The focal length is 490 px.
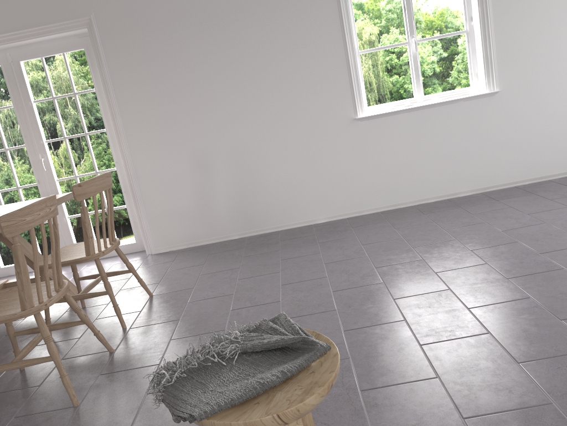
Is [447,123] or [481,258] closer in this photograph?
[481,258]

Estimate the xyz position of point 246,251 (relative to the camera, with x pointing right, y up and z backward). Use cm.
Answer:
(-30, -31, -400)

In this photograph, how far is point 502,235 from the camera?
3.24m

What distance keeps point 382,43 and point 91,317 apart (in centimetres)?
322

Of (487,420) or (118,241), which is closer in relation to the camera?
(487,420)

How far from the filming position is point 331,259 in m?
3.41

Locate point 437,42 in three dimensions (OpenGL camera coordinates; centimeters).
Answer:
(135, 149, -431)

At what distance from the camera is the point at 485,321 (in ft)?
7.26

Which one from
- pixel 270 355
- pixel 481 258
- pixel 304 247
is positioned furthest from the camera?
pixel 304 247

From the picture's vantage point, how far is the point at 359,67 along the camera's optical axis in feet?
14.2

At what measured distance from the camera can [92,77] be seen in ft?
14.2

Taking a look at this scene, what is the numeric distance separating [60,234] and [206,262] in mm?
1681

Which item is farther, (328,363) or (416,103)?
(416,103)

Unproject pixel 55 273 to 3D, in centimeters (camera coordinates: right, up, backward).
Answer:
(-109, -29, -234)

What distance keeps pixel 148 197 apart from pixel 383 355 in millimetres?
2904

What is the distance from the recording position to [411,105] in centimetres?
439

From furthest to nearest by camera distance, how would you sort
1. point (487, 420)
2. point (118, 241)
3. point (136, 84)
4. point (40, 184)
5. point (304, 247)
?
1. point (40, 184)
2. point (136, 84)
3. point (304, 247)
4. point (118, 241)
5. point (487, 420)

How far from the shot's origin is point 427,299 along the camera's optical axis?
2.54m

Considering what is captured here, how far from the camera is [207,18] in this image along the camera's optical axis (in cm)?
405

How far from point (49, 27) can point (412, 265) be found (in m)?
3.46

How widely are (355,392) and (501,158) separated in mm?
3178

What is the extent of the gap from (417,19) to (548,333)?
10.2 ft

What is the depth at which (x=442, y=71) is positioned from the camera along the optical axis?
14.3 feet
